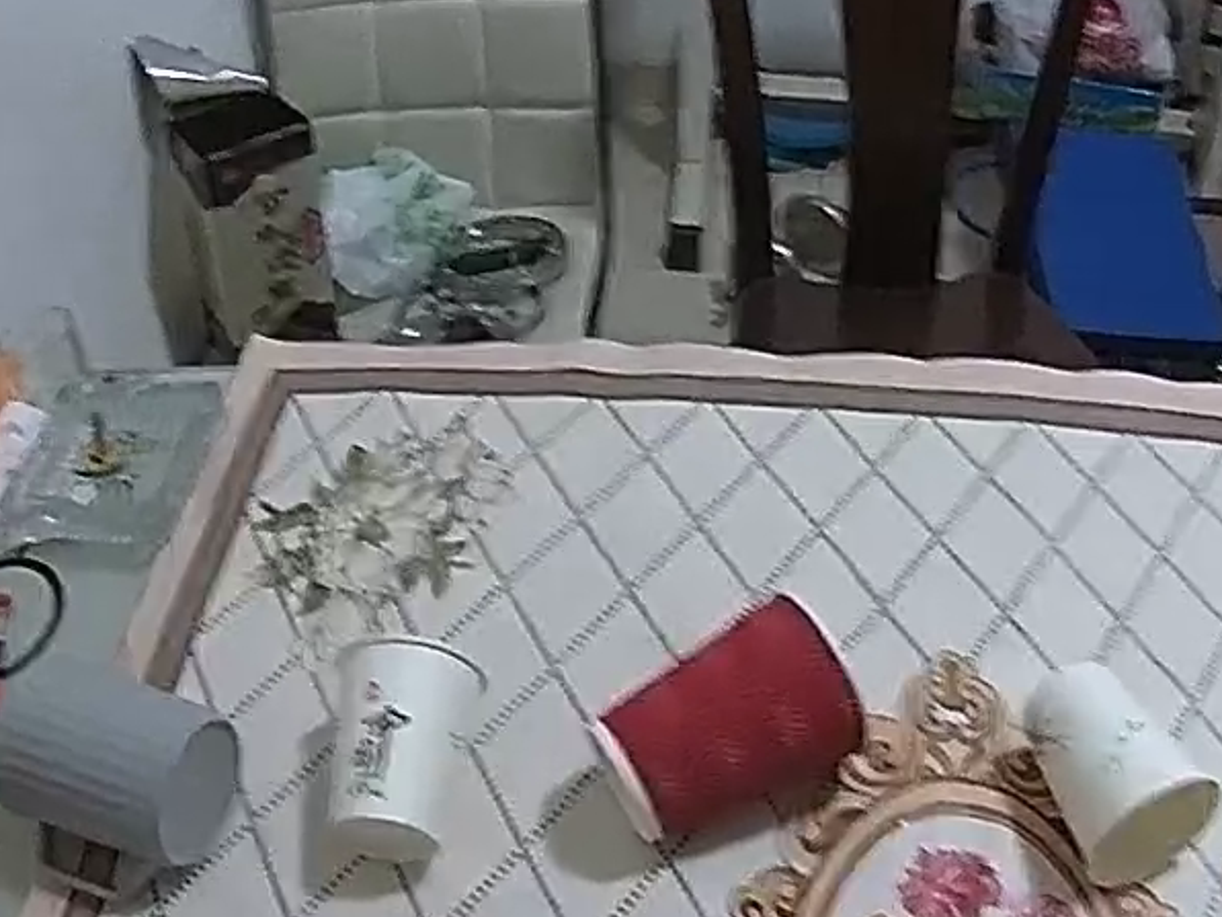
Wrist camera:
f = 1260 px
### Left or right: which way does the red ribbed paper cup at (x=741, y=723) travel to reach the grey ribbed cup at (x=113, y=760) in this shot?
Left

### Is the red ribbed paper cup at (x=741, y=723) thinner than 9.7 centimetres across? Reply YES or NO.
YES

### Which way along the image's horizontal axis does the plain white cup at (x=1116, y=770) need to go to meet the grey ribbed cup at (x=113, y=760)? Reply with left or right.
Left

